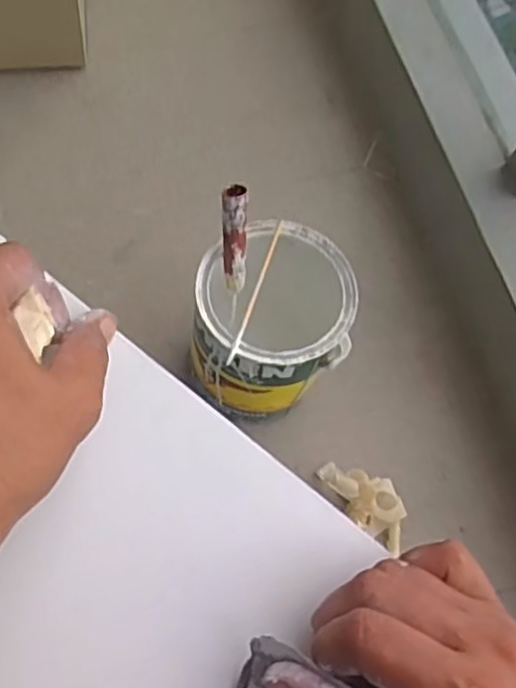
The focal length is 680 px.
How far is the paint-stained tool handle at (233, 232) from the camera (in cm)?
70.1
